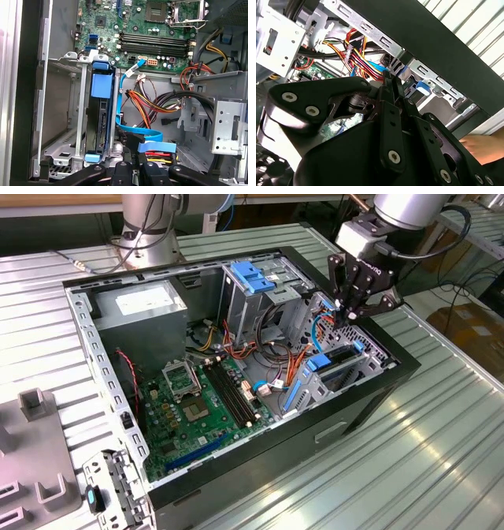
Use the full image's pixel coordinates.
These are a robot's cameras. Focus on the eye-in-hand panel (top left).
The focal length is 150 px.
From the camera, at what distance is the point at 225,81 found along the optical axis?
0.21 metres

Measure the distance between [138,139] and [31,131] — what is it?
0.376 ft

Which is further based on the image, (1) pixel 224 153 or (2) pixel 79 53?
(2) pixel 79 53

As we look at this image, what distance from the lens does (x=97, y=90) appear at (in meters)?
0.17

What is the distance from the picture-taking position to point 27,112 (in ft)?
0.52

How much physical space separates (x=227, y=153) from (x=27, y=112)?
22.5cm

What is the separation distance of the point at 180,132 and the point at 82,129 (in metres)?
0.23

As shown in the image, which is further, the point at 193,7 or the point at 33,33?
the point at 193,7

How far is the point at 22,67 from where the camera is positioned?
15.6 cm

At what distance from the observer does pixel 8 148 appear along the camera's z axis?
157mm

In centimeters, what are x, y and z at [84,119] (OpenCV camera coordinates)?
(-4.7, 2.9, 18.2)

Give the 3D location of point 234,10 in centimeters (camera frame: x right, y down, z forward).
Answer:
(17.3, -13.3, 23.7)

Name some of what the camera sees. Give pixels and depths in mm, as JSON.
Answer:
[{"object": "disk", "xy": [101, 116], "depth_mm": 180}]

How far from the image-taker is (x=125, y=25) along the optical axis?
0.31 m

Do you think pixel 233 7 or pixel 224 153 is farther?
pixel 233 7

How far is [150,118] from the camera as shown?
0.27 m

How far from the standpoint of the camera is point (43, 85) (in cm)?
16.4

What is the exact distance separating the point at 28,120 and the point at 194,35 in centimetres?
32.8
